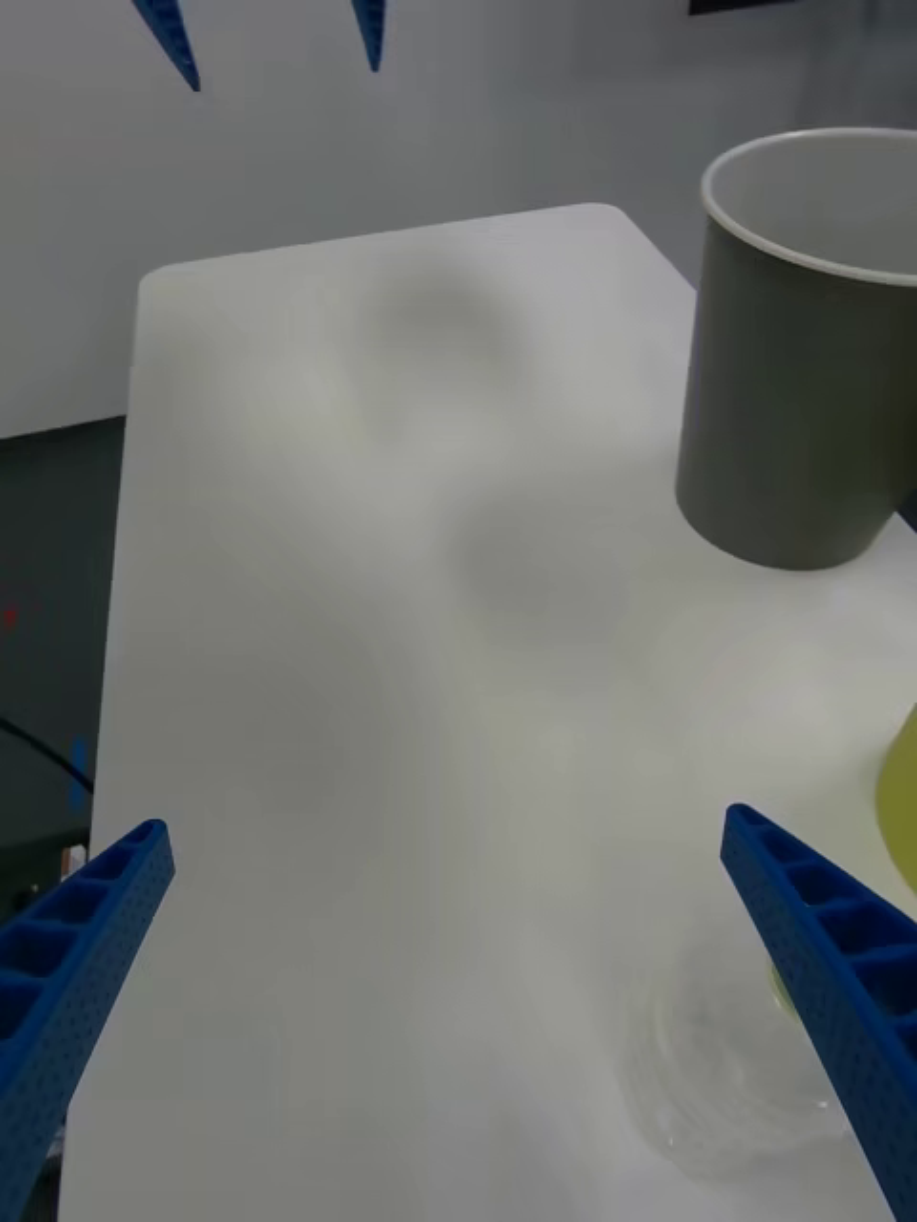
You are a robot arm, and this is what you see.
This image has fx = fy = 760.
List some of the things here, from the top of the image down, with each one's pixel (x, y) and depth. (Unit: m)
gray cup: [799, 442], 0.457 m
clear plastic cup: [717, 1074], 0.349 m

